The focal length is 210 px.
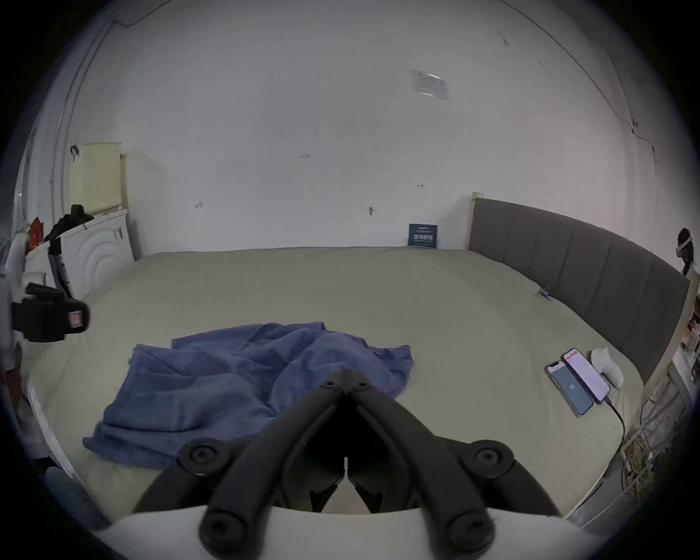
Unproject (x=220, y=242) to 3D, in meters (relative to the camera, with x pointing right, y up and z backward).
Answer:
(-0.748, 0.219, -1.037)

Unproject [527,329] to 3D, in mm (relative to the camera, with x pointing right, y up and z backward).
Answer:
(443, -123, -383)

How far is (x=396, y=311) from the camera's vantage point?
492mm

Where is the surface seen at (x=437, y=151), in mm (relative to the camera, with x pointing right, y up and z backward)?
(479, 710, -932)

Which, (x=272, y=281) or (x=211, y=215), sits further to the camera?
(x=211, y=215)

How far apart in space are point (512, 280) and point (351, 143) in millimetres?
951

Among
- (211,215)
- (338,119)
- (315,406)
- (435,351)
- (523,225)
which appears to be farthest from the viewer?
(211,215)

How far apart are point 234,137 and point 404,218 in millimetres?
1030

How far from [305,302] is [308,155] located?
0.788m

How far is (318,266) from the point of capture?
0.767 metres

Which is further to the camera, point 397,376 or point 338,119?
point 338,119

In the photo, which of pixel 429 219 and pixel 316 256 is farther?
pixel 429 219

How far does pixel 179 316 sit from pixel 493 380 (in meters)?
0.717

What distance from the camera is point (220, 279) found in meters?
0.643

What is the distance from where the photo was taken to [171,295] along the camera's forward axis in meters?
0.514

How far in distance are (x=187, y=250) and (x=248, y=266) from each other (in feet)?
2.195

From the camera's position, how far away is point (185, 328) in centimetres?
38.1

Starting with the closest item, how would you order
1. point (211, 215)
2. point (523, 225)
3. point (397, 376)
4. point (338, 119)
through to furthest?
point (397, 376) → point (523, 225) → point (338, 119) → point (211, 215)

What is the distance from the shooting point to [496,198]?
3.450 feet

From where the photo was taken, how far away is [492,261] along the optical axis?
811mm

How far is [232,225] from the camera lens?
3.306ft

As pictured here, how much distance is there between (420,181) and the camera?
100.1 cm

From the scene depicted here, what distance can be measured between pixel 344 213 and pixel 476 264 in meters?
0.689
